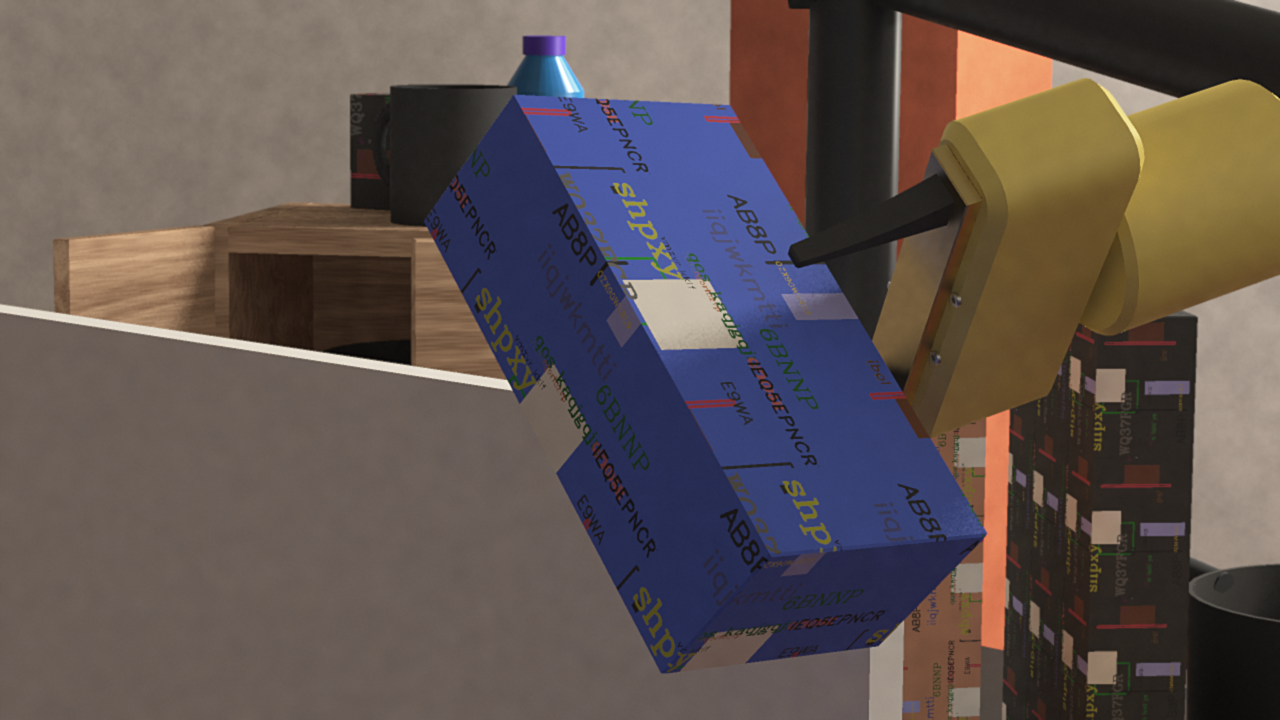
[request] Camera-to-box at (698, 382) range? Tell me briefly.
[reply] Somewhere near 0.88 m.
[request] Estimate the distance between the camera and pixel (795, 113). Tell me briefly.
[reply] Around 3.09 m.
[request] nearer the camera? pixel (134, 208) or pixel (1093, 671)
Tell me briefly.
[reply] Pixel (1093, 671), it seems.
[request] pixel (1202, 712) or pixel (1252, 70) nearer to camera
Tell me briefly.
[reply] Should be pixel (1252, 70).
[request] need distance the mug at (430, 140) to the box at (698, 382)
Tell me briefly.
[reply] 1.09 m
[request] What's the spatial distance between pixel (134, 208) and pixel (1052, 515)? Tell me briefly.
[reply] 3.63 m
